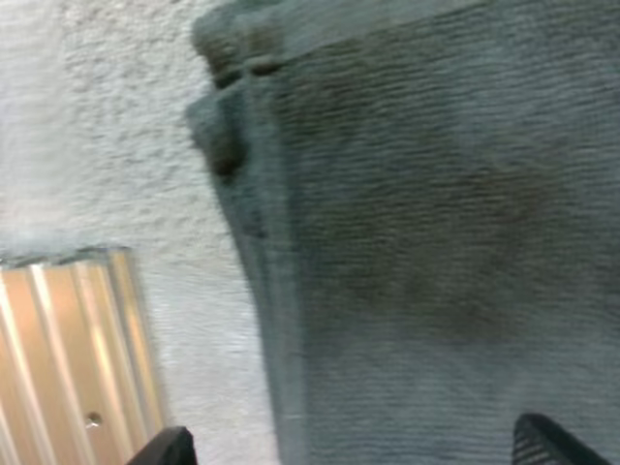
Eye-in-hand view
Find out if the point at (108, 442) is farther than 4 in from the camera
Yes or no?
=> yes
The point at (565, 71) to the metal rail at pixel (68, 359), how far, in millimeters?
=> 166 mm
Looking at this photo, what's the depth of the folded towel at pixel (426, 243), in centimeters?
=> 15.3 cm
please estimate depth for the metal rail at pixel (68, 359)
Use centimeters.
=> 19.1 cm
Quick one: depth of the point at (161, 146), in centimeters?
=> 16.2 cm
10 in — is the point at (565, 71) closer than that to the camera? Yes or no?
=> yes
